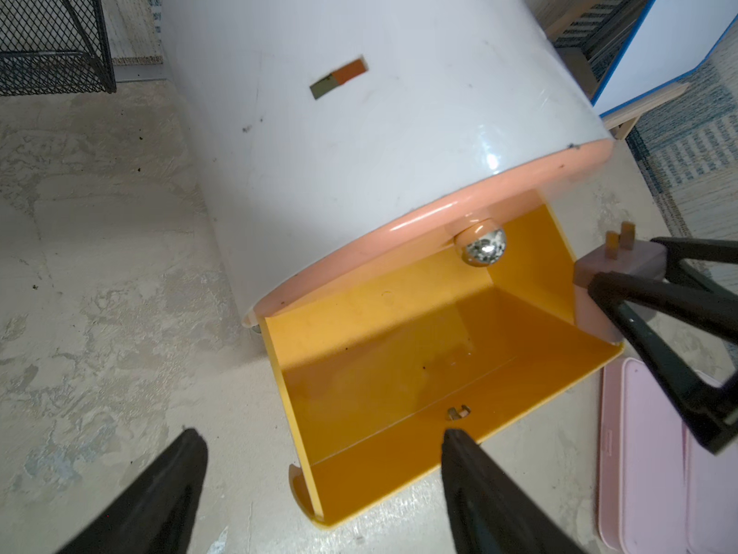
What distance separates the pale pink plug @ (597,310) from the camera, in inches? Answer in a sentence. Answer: In this image, the depth of the pale pink plug @ (597,310) is roughly 8.1 in.
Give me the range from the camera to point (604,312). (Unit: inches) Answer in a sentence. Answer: Point (604,312) has a depth from the camera of 7.9 in.
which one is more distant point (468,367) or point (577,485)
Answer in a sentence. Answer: Comparing point (468,367) with point (577,485), the object at greater depth is point (577,485).
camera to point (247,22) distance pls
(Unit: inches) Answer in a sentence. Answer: As far as I can tell, point (247,22) is 4.9 in from the camera.
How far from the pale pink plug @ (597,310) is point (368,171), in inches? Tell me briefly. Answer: Straight-line distance, point (368,171) to the pale pink plug @ (597,310): 6.8 in.
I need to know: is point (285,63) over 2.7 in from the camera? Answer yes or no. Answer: yes
